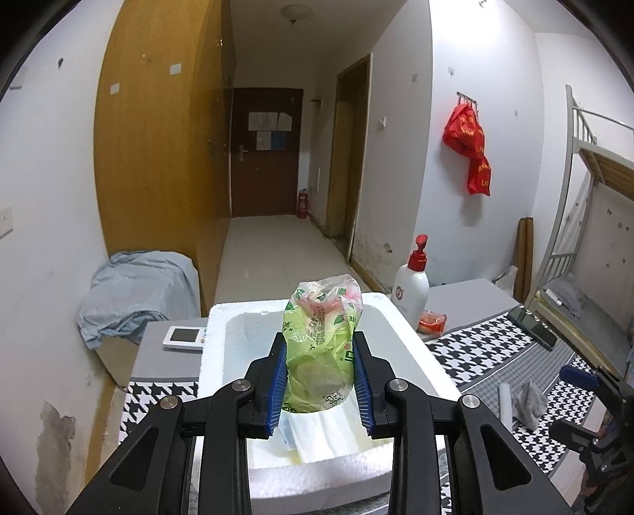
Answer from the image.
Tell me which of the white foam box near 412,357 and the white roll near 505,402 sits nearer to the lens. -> The white foam box.
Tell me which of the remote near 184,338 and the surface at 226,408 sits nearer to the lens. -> The surface at 226,408.
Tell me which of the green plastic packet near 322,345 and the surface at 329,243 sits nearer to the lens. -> The green plastic packet near 322,345.
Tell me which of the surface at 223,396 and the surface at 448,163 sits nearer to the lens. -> The surface at 223,396.
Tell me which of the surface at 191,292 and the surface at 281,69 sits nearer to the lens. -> The surface at 191,292.
